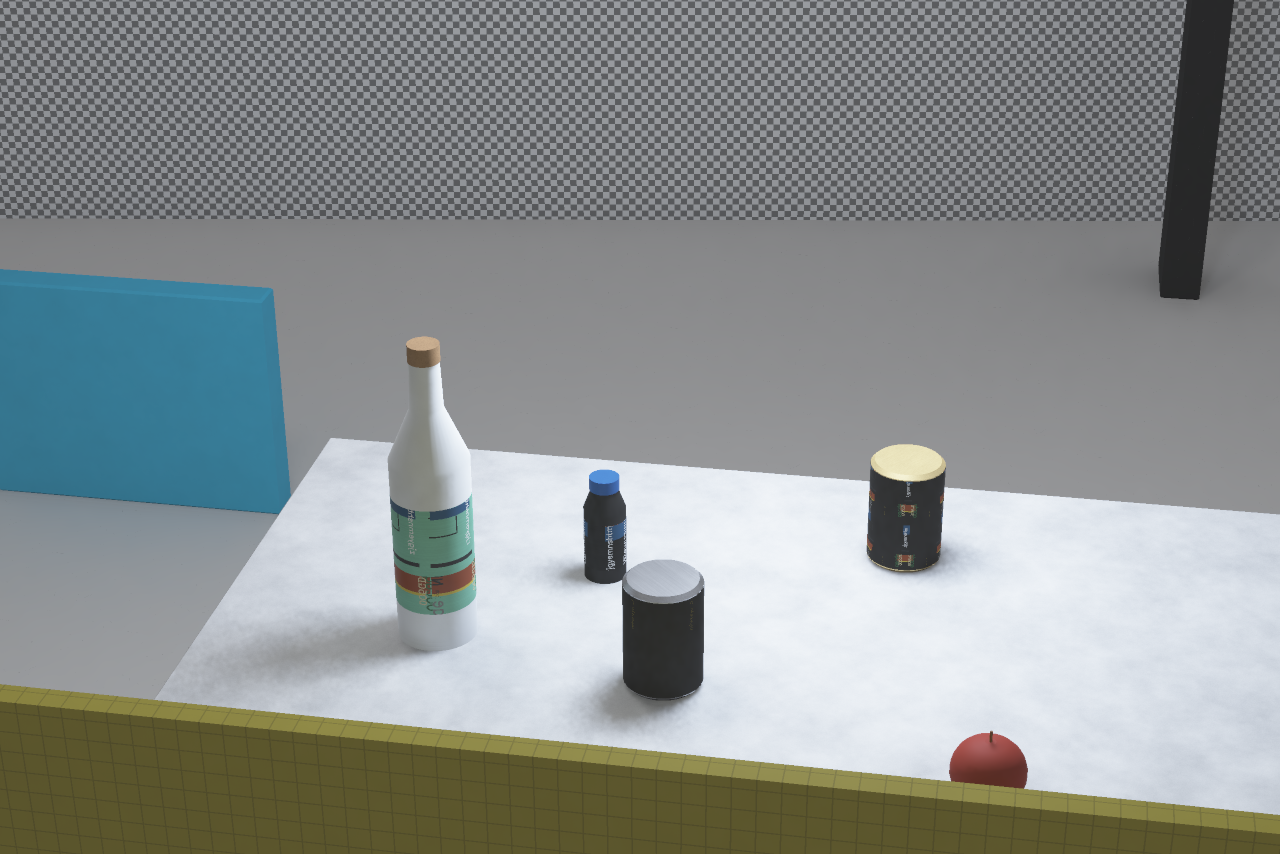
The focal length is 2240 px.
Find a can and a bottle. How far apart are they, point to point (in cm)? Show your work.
Can: pixel (663, 629), depth: about 198.9 cm
Bottle: pixel (432, 514), depth: about 203.9 cm
Gap in the image plane: about 23.3 cm
Depth gap = 203.9 - 198.9 = 5.0 cm
Straight-line distance = sqrt(gap in the image plane^2 + depth gap^2) = sqrt(23.3^2 + 5.0^2) = 23.8 cm
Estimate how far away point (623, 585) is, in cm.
200.3
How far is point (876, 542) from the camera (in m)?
2.227
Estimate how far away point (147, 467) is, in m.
3.708
